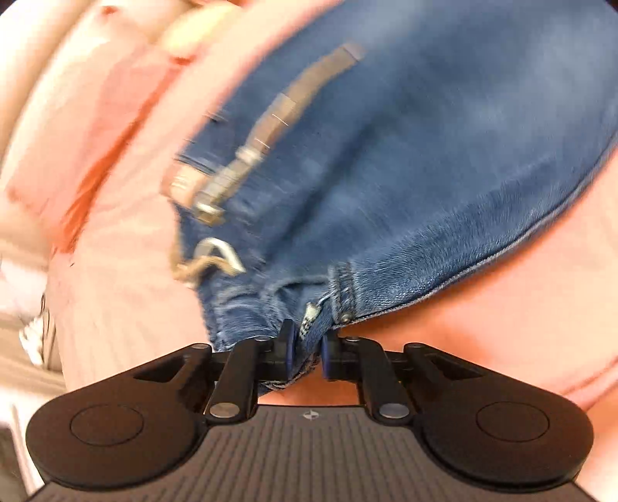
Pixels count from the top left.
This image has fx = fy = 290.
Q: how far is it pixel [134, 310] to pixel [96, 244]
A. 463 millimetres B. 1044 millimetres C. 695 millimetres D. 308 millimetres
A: D. 308 millimetres
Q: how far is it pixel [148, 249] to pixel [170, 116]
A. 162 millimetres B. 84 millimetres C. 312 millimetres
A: C. 312 millimetres
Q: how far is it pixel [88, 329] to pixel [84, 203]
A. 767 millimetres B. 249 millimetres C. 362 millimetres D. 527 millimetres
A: C. 362 millimetres
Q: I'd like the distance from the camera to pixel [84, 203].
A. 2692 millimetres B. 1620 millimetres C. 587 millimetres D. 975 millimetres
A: C. 587 millimetres
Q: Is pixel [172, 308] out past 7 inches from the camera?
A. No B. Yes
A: B. Yes
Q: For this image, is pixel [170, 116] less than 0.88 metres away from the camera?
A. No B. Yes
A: B. Yes
